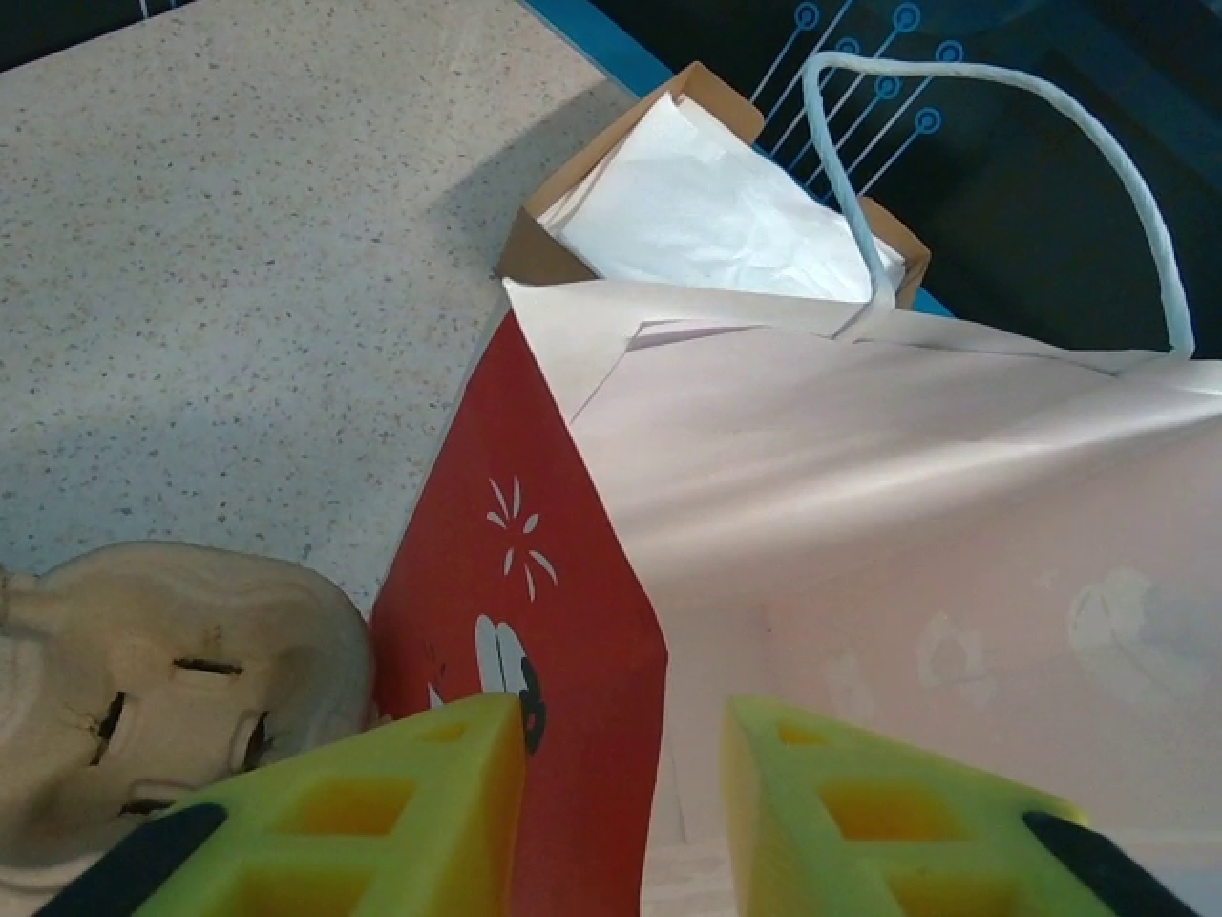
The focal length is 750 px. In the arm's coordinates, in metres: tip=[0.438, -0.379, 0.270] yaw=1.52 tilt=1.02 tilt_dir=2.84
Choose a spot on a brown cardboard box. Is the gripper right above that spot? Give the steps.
Brown cardboard box: pixel (537, 258)
Spot straight below the gripper: (604, 736)
Gap right in the picture ≈ 0.032 m (as if seen from straight overhead; perspective puts the point's pixel left of the landing spot)
Gap up in the picture ≈ 0.269 m
Picture right, in the arm's axes = (cos(yaw), sin(yaw)) = (cos(1.52), sin(1.52)) = (0.051, 0.999)
Picture up, in the arm's axes = (-sin(yaw), cos(yaw)) = (-0.999, 0.051)
Move = gap right · picture right + gap up · picture up = 0.032 · (0.051, 0.999) + 0.269 · (-0.999, 0.051) = (-0.267, 0.046) m
Target = tip + move = (0.438, -0.379) + (-0.267, 0.046) = (0.171, -0.333) m
Length of the move = √((-0.267)² + 0.046²) = 0.271 m
Lined up (within 0.02 m)? 0.271 ≥ 0.02, so no
